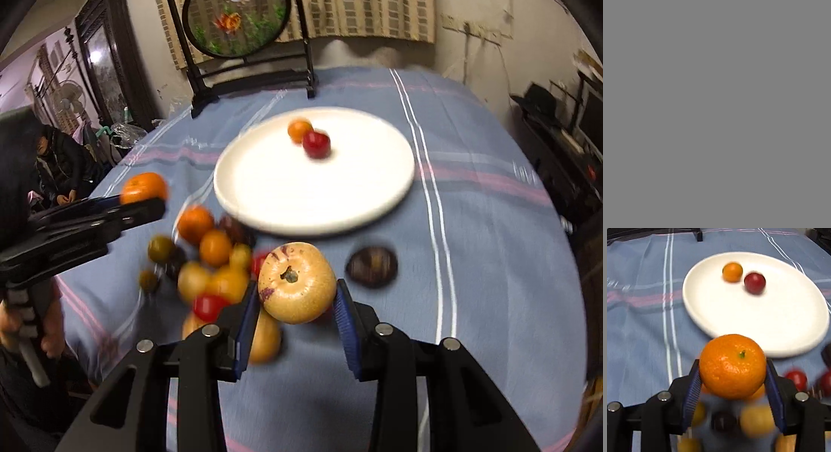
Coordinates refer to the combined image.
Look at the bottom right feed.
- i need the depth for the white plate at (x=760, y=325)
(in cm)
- 27.2 centimetres
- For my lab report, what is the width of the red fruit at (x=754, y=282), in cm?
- 3.9 centimetres
